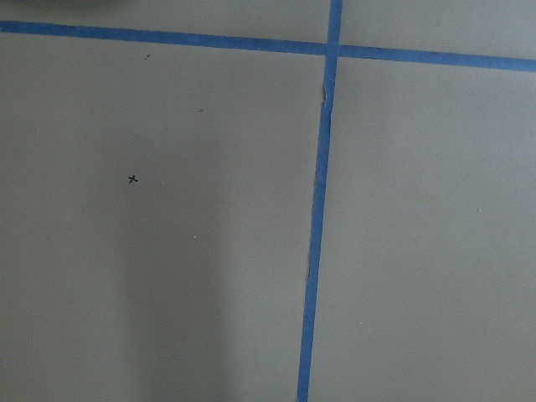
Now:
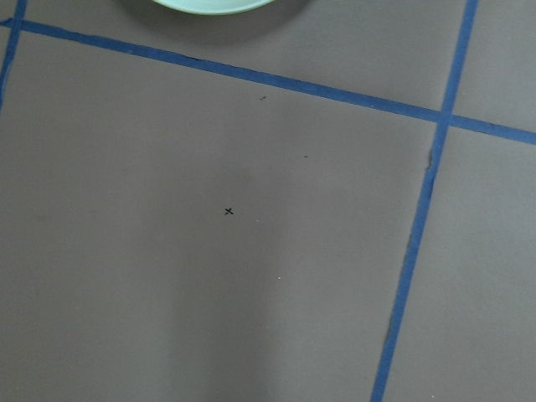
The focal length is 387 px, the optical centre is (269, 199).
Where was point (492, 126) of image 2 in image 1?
[380, 50]
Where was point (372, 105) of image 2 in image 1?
[258, 48]
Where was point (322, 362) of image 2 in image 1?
[251, 309]
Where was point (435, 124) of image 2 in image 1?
[324, 57]
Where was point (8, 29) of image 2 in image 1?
out of view
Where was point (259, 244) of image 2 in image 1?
[169, 206]
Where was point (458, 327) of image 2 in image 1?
[375, 253]
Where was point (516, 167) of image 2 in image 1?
[408, 89]
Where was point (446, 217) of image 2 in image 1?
[348, 149]
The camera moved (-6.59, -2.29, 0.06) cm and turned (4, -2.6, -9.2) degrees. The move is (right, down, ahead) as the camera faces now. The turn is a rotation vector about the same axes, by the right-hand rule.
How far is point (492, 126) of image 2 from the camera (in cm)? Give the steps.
In image 1: (380, 50)
Lens distortion: small
Without the rotation = (380, 50) rotated by (-4, 2.6, 9.2) degrees = (417, 99)
Disparity in x = 417 - 492 = -75 px
Pixels from centre = 417 - 269 = 148 px
Depth = (focal length * move right - pixels from centre * move ahead) / disparity = (387 * (-6.59) - 148 * 0.06) / (-75) = (-2550.33 - 8.88) / (-75) = -2559.21 / (-75) = 34.1 cm
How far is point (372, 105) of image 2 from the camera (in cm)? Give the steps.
In image 1: (258, 48)
Lens distortion: small
Without the rotation = (258, 48) rotated by (-4, 2.6, 9.2) degrees = (297, 80)
Disparity in x = 297 - 372 = -75 px
Pixels from centre = 297 - 269 = 28 px
Depth = (focal length * move right - pixels from centre * move ahead) / disparity = (387 * (-6.59) - 28 * 0.06) / (-75) = (-2550.33 - 1.68) / (-75) = -2552.01 / (-75) = 34.0 cm
